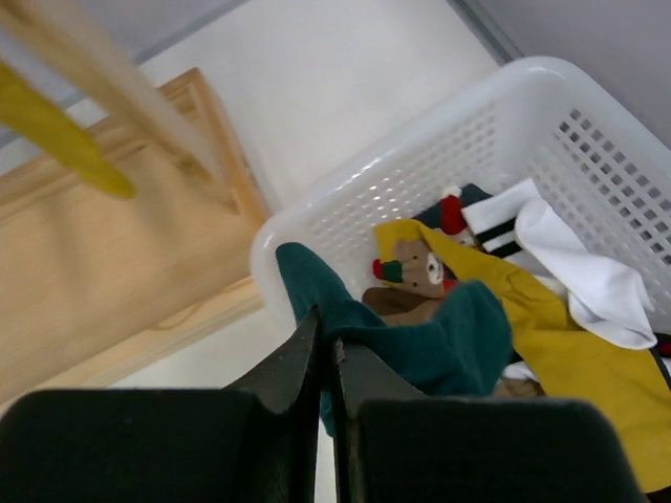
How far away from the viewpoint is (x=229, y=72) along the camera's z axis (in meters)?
0.457

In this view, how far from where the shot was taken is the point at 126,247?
1.382ft

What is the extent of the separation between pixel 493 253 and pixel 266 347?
212 mm

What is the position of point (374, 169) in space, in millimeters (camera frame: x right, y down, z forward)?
(28, -60, 289)

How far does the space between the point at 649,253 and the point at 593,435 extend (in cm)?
32.4

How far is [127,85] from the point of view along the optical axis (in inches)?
9.02

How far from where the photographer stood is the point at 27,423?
0.032 meters

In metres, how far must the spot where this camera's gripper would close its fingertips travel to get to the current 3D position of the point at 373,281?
0.208

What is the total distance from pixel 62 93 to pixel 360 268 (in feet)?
1.445

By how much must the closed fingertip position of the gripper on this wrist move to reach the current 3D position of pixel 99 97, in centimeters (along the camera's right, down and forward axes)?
(-12.4, -10.5, 7.0)

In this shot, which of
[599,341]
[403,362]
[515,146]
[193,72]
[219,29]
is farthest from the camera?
[219,29]

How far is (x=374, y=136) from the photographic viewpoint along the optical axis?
0.404 meters

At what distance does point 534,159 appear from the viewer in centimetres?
33.7

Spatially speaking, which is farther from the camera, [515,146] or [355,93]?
[355,93]

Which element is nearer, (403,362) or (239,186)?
(403,362)

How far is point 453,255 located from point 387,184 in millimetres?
77

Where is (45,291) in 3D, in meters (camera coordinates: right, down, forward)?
(-0.304, 0.039, 0.426)

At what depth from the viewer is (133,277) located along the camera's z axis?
1.352 ft

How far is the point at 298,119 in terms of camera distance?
426 mm

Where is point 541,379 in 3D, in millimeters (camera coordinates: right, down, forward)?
(135, 82, 267)

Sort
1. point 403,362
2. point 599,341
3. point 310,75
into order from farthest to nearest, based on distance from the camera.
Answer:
point 310,75, point 599,341, point 403,362

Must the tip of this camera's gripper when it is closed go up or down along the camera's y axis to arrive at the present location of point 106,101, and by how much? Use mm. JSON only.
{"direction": "up", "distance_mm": 105}

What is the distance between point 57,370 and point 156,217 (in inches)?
7.08

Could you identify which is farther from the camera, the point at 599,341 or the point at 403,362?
the point at 599,341

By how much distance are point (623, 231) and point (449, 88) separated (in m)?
0.205

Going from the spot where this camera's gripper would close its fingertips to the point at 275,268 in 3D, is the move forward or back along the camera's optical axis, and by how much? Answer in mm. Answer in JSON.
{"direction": "forward", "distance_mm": 135}

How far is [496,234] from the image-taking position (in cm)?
33.3
